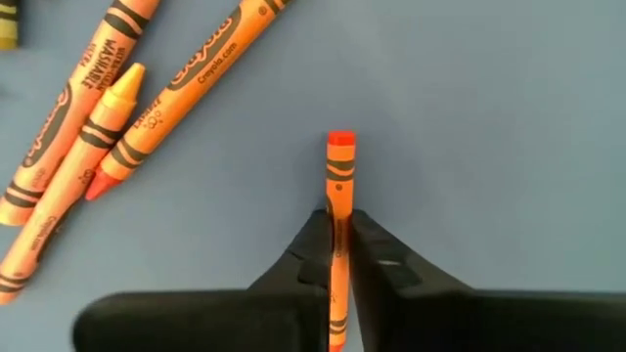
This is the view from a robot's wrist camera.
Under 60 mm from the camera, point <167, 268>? Nope
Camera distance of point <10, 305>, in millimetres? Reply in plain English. From where the picture was taken, point <10, 305> is about 113 mm away.
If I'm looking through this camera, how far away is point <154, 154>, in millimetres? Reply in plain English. Along the camera's viewing axis, point <154, 154> is 99 mm out.
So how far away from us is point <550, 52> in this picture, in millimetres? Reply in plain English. Seen from the camera, point <550, 52> lies at a depth of 98 mm.
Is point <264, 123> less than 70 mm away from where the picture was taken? Nope
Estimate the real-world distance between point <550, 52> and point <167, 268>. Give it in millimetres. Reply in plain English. Taking depth into account, point <550, 52> and point <167, 268> are 146 mm apart.
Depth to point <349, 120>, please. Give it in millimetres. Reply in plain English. The depth of point <349, 120> is 101 mm.
